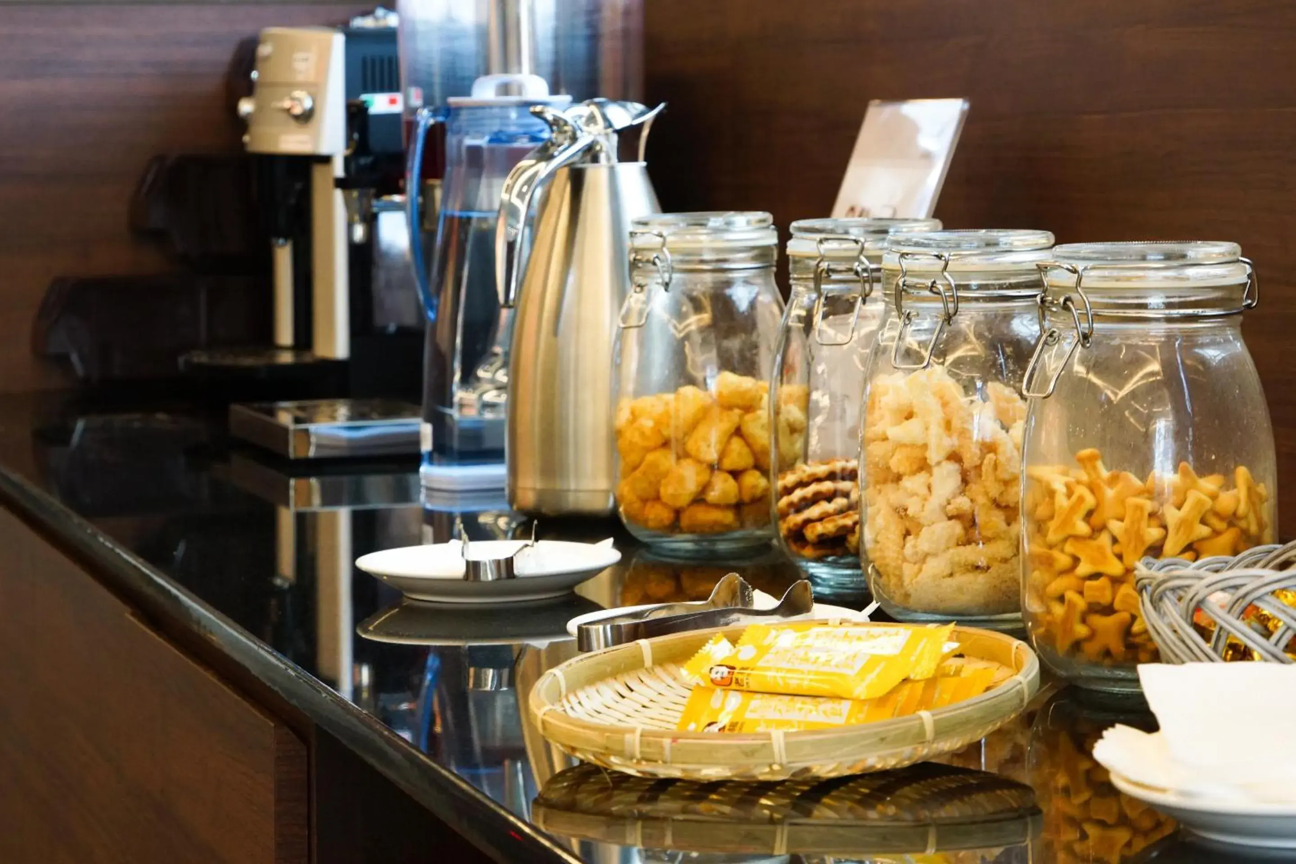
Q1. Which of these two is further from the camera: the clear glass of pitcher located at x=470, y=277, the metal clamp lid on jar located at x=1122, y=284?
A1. clear glass of pitcher

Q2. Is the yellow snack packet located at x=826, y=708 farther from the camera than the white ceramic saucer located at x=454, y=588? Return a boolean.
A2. false

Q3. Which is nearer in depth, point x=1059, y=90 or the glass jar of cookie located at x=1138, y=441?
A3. glass jar of cookie located at x=1138, y=441

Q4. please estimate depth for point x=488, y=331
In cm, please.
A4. 203.2

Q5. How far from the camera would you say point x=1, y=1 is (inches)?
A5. 108.9

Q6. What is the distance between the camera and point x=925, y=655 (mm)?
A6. 1221

